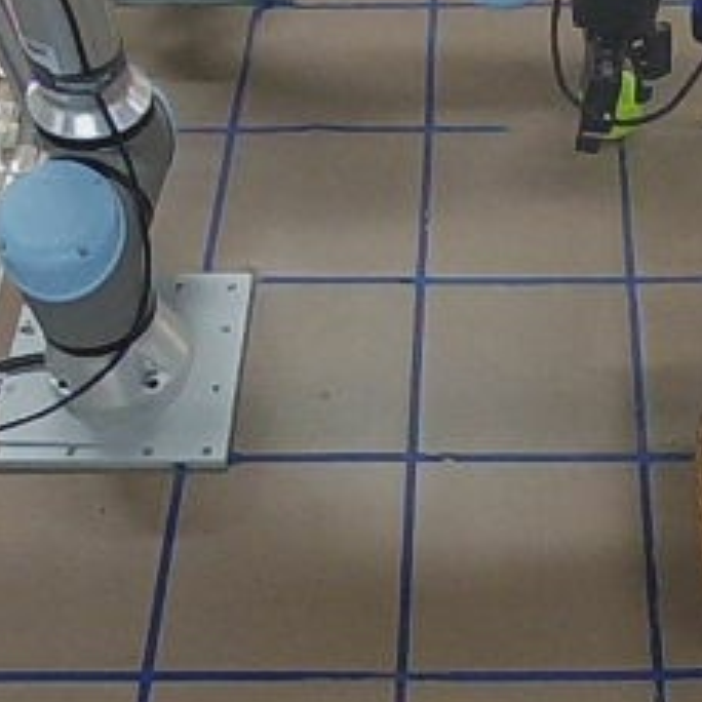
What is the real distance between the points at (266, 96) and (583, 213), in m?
0.45
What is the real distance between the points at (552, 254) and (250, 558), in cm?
49.9
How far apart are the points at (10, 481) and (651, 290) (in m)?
0.72
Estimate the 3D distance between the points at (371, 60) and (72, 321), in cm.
63.2
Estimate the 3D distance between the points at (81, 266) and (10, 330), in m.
0.29
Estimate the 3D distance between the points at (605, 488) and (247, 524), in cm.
36.4
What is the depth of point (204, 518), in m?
1.15
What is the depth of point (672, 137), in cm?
141.5
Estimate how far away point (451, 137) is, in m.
1.41
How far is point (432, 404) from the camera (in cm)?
121.8
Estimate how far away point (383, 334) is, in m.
1.26
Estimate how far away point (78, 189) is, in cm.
104.1
